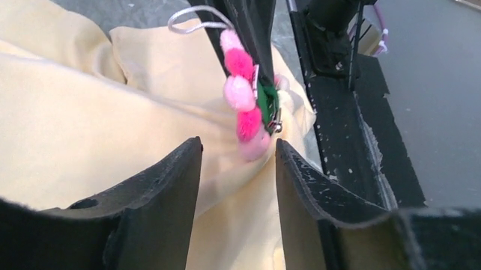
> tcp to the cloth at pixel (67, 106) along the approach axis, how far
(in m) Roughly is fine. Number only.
0.10
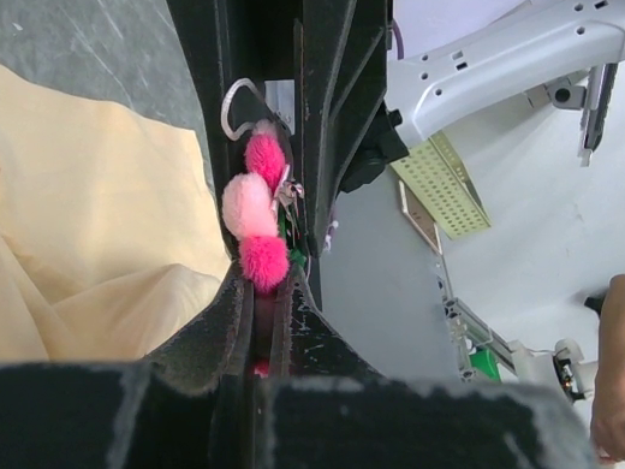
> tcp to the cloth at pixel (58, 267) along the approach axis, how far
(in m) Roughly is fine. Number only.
0.08
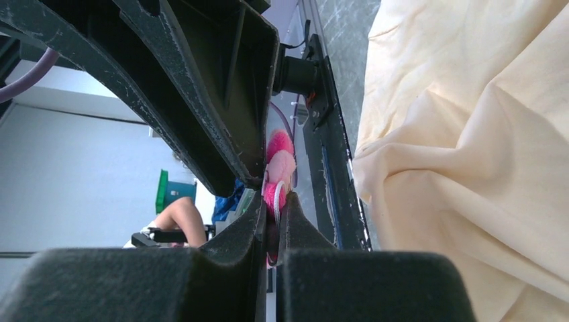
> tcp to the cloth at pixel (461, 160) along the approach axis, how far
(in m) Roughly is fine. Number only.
0.03
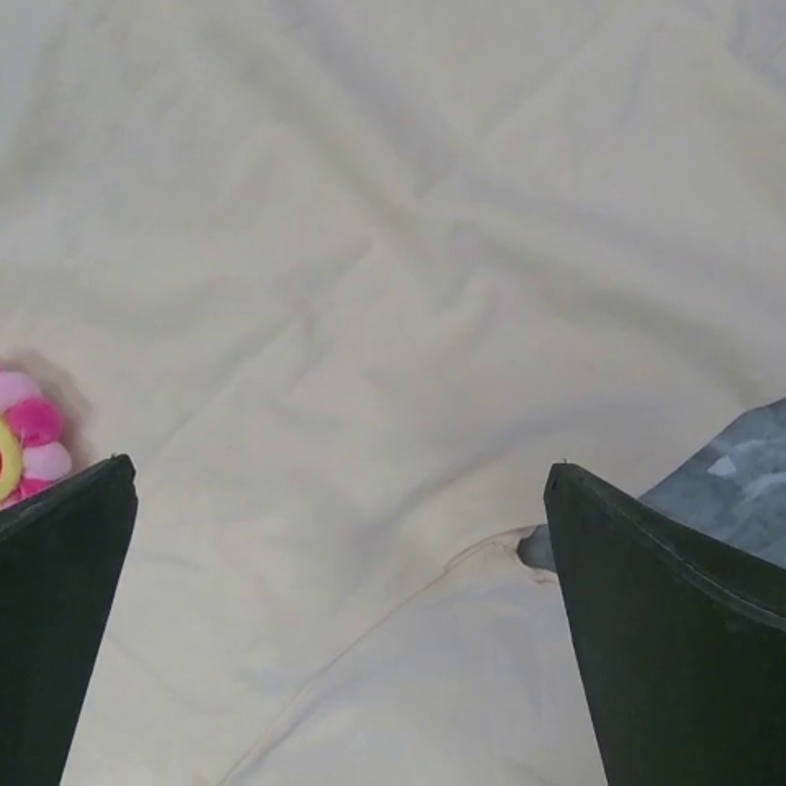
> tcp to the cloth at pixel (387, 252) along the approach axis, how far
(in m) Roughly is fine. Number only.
0.12
